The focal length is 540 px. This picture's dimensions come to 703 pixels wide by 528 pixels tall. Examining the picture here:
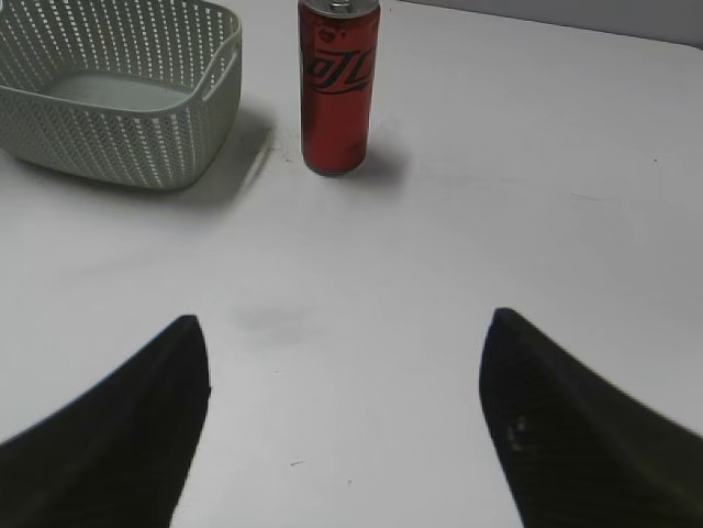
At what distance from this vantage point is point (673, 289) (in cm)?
38.9

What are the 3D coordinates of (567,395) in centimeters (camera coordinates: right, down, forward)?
(3.3, 2.3, 8.4)

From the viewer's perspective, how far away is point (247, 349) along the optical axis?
0.343 meters

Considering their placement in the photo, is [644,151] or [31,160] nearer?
[31,160]

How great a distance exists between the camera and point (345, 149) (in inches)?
16.78

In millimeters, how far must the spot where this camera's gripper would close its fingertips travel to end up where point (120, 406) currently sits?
52

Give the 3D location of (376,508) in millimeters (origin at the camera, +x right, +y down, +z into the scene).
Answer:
(12, 141, 289)

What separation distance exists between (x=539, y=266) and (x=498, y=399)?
0.996ft

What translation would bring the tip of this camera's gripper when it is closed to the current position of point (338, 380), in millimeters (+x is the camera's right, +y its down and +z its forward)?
(-8, 58, 211)

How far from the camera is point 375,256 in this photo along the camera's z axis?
1.290ft

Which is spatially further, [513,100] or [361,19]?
[513,100]

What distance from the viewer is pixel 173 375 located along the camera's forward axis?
0.098m

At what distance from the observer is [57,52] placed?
1.567 ft

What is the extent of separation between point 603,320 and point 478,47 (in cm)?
33.4

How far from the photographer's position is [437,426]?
0.318 m

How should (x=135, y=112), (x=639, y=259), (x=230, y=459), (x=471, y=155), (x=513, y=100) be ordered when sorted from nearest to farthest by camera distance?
(x=230, y=459), (x=135, y=112), (x=639, y=259), (x=471, y=155), (x=513, y=100)

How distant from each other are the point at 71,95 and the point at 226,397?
32.8 centimetres

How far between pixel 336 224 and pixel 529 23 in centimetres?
37.3

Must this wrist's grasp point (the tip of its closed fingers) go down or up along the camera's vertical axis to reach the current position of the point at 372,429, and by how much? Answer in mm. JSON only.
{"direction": "down", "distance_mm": 82}

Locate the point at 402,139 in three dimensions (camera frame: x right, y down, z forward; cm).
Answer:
(4.3, -9.3, 47.7)

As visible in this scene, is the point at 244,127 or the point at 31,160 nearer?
the point at 31,160

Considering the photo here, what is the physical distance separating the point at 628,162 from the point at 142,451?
485 millimetres

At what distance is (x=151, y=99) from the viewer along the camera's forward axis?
48.9 cm

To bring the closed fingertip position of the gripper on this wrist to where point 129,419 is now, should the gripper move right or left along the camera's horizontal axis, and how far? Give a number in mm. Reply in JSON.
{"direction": "left", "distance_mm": 32}

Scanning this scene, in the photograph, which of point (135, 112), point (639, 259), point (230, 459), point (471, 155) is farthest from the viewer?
point (471, 155)

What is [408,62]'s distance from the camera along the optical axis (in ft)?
1.813

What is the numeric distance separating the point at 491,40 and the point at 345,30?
0.974ft
